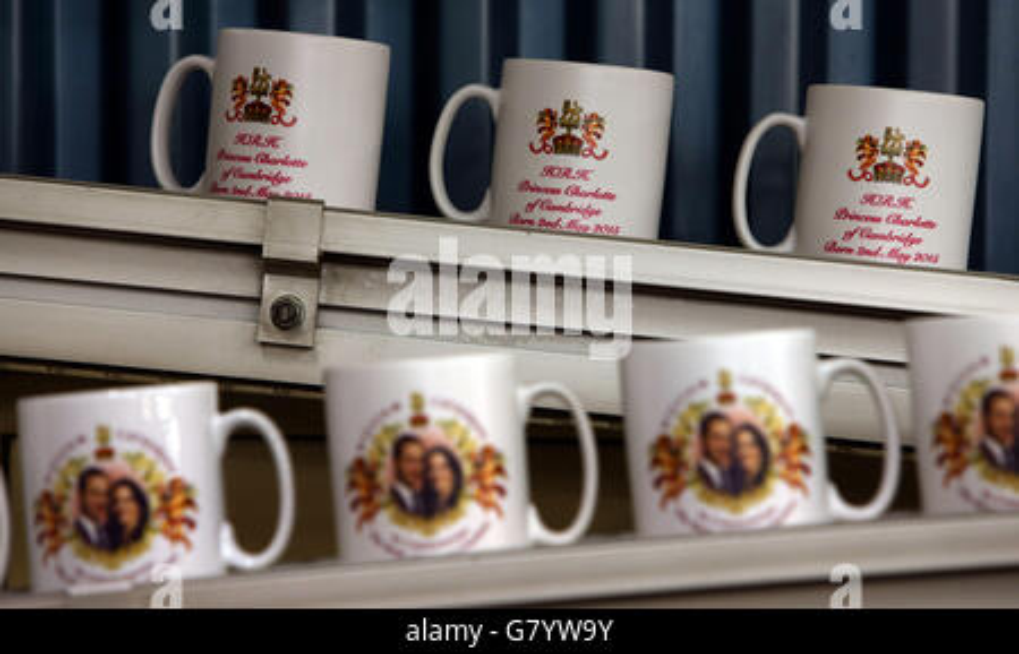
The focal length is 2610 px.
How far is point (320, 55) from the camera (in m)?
1.417
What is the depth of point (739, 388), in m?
1.085
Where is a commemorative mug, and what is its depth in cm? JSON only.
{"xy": [739, 435], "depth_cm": 108.2}
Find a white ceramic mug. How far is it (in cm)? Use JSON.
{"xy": [136, 485], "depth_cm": 109.0}
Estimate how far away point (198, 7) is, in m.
1.624
